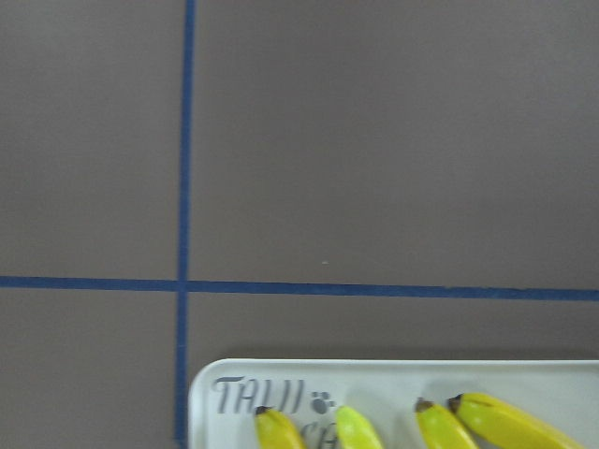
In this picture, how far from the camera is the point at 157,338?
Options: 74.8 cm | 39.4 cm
39.4 cm
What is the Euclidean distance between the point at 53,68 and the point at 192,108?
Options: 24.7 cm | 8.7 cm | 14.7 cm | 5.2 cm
14.7 cm
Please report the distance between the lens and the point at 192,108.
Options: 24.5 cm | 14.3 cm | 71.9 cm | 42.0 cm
42.0 cm
